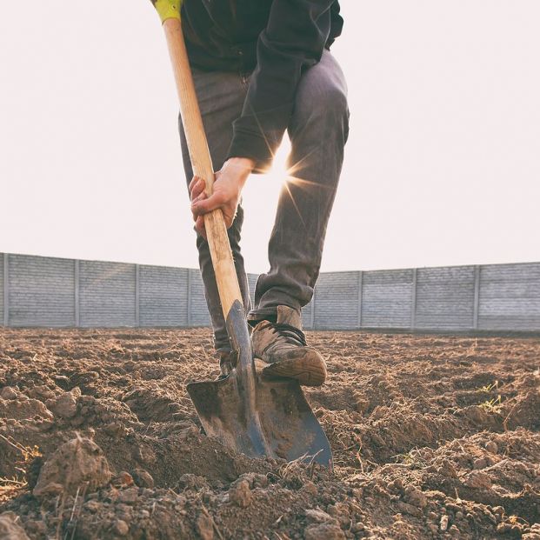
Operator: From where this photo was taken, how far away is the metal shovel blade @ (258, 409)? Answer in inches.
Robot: 50.2 inches
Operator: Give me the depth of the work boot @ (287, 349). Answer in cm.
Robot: 128.3 centimeters
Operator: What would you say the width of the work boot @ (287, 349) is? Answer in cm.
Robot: 9.9 centimeters
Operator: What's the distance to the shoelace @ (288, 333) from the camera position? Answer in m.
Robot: 1.369 meters
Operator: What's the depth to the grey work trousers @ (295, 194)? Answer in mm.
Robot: 1465 millimeters
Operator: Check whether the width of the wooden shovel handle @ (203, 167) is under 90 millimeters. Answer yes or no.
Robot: yes
